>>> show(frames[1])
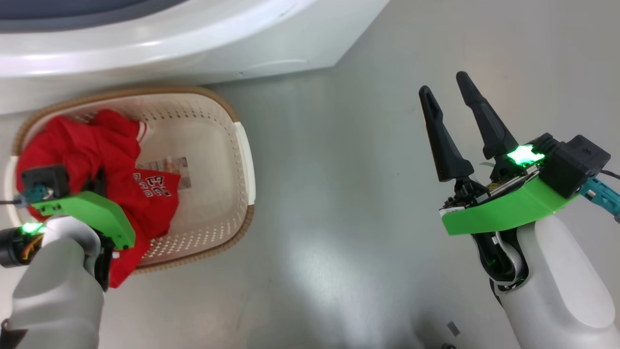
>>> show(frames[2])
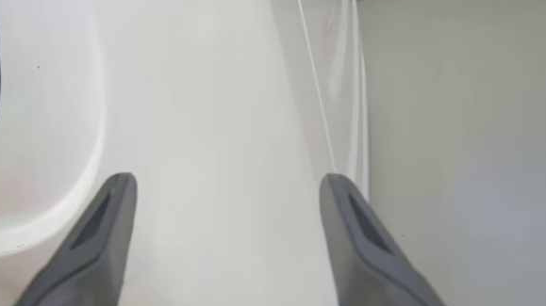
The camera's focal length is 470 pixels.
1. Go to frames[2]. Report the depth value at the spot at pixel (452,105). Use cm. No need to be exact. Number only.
58
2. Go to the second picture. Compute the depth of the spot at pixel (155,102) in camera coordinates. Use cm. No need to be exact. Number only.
18
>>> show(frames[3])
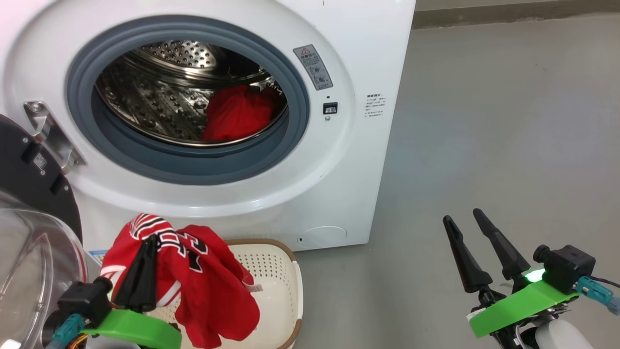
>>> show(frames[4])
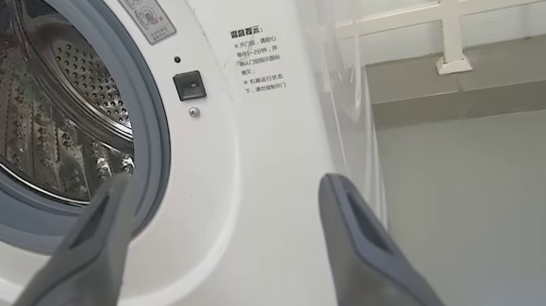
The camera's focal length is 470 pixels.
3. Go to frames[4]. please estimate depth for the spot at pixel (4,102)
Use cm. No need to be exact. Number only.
60
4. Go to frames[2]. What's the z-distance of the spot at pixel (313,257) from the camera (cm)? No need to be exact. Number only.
25
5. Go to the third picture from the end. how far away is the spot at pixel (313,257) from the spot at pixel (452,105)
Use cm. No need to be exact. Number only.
40
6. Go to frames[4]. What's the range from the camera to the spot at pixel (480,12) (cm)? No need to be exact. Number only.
95
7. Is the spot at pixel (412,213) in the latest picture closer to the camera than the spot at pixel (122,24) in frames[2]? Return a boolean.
false
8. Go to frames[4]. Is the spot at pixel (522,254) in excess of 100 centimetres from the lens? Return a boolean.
false
